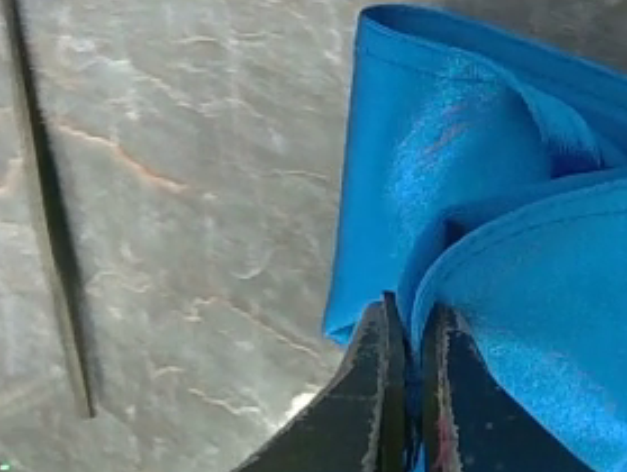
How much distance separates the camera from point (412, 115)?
around 16.2 centimeters
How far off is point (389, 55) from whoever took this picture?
around 16.4 centimeters
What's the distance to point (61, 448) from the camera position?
around 35.7 centimeters
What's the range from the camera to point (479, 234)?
around 13.5 centimeters
